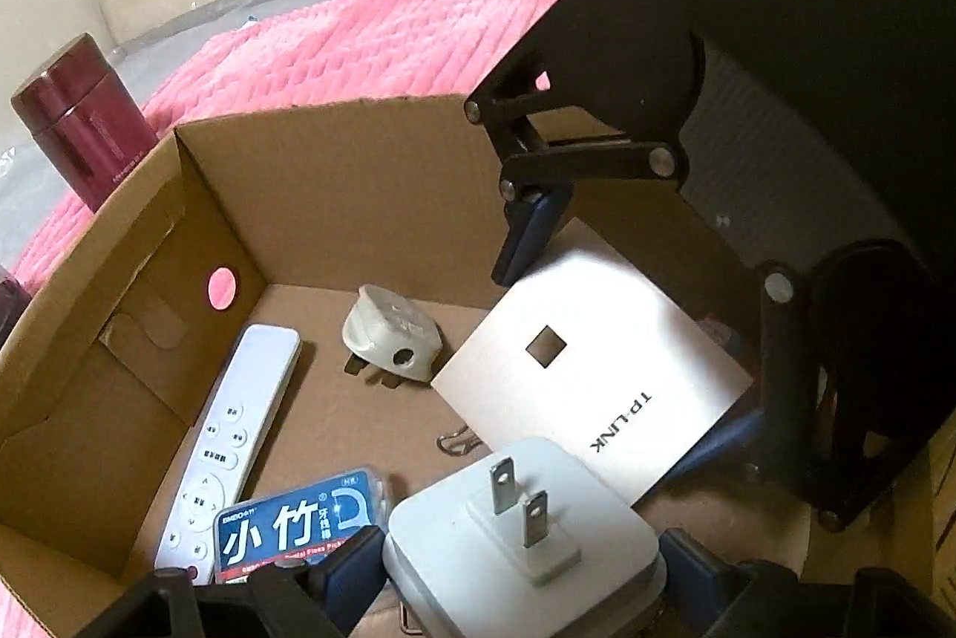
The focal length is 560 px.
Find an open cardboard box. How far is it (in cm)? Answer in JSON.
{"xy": [361, 191], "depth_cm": 23.1}
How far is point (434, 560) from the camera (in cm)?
12.2
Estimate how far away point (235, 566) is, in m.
0.193
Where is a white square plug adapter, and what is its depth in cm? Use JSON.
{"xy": [524, 526], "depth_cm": 12.2}
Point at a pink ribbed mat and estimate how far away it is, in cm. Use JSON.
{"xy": [361, 28], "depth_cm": 49.7}
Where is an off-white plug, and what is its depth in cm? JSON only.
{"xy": [390, 333], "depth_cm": 22.9}
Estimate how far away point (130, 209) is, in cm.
19.9
